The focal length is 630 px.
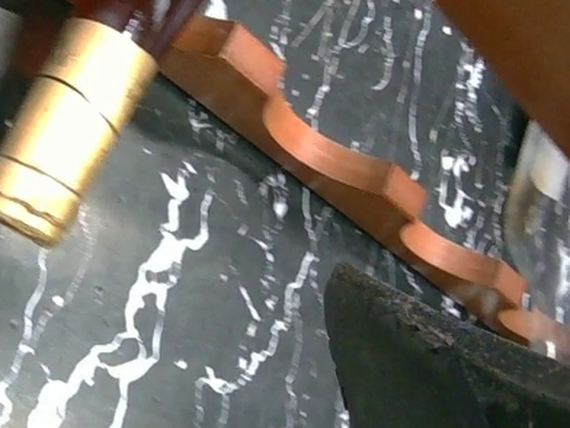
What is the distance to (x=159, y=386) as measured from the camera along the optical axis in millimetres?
242

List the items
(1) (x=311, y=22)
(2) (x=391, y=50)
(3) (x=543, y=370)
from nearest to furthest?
(3) (x=543, y=370), (1) (x=311, y=22), (2) (x=391, y=50)

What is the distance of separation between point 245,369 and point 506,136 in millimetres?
241

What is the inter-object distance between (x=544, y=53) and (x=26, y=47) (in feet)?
0.503

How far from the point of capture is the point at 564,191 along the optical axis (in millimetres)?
435

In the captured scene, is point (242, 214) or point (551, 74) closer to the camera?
point (551, 74)

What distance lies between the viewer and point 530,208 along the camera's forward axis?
0.422 m

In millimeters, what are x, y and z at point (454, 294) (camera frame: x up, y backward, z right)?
(-43, -367, 88)

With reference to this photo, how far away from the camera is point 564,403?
0.252 ft

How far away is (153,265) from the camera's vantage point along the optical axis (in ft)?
0.784

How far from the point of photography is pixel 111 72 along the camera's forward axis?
0.560 ft

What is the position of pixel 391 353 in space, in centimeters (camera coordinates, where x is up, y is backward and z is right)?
(-2.4, -11.4, 1.7)

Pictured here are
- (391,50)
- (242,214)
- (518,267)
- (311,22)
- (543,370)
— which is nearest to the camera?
(543,370)

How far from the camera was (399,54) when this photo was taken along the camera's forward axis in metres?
0.347

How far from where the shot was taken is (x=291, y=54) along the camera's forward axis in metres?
0.291

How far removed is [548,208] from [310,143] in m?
0.223

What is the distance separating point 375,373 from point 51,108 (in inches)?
4.21

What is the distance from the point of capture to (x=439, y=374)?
0.098 meters

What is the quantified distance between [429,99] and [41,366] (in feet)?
0.832

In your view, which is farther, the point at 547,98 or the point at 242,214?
the point at 242,214

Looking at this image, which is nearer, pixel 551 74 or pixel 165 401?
pixel 551 74

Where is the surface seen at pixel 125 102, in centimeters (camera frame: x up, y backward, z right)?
(3.2, -17.6, -4.6)

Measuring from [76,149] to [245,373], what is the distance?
14.3cm
